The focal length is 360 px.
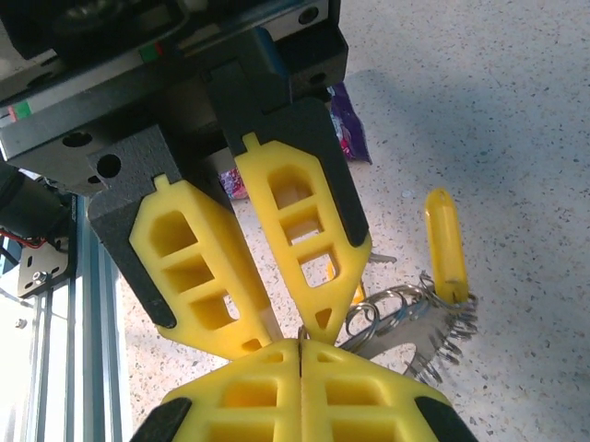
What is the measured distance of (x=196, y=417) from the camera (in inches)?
2.29

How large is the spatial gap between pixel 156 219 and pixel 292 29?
0.07m

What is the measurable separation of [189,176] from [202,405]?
60mm

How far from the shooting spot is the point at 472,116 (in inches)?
12.63

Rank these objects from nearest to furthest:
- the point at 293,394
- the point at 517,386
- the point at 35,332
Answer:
1. the point at 293,394
2. the point at 517,386
3. the point at 35,332

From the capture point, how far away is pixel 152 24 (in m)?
0.09

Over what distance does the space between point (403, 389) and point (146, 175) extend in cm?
7.7

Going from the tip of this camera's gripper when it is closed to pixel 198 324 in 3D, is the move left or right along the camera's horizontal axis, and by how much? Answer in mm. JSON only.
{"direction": "left", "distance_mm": 28}

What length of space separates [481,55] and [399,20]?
0.12m

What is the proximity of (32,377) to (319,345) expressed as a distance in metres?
0.38

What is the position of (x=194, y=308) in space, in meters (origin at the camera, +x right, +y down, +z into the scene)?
(-0.027, 0.023, 0.097)

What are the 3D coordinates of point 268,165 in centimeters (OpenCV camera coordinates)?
(-0.7, -1.5, 9.2)

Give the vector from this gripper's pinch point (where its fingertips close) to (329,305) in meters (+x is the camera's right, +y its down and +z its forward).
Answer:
(0.008, -0.013, 0.005)

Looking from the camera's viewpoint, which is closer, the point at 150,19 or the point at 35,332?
the point at 150,19

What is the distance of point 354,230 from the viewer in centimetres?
9.6

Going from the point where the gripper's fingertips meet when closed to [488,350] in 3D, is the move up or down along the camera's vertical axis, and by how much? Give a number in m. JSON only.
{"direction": "down", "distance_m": 0.045}

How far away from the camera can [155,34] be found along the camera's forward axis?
92mm

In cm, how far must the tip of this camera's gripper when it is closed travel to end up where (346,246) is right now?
3.1

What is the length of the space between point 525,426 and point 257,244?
22.9 cm

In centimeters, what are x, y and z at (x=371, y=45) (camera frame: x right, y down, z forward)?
(8.8, -21.0, 42.0)

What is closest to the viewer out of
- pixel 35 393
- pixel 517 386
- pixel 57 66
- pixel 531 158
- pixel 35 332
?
pixel 57 66

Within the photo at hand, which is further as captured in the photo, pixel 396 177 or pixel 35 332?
pixel 35 332

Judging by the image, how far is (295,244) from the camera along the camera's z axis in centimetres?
9.5

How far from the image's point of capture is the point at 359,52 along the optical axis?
422 mm

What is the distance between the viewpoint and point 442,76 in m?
0.36

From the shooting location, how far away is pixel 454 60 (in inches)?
14.30
